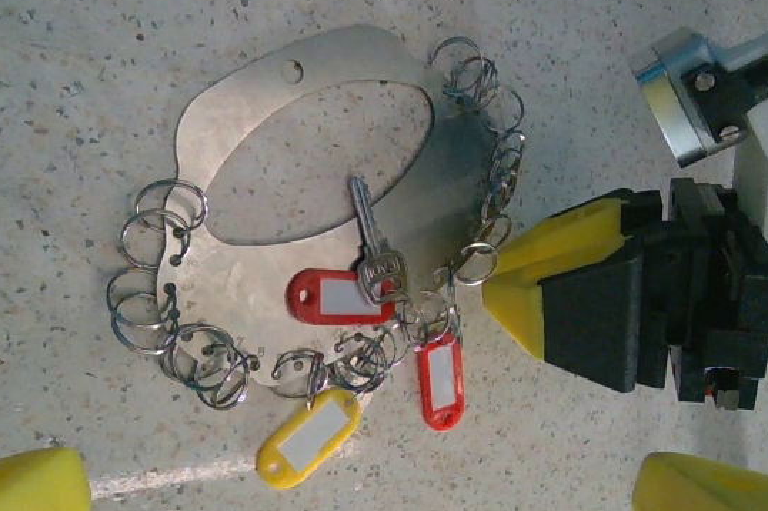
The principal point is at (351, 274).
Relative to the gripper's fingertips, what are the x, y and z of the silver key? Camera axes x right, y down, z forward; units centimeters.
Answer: (1.2, -3.7, 14.1)
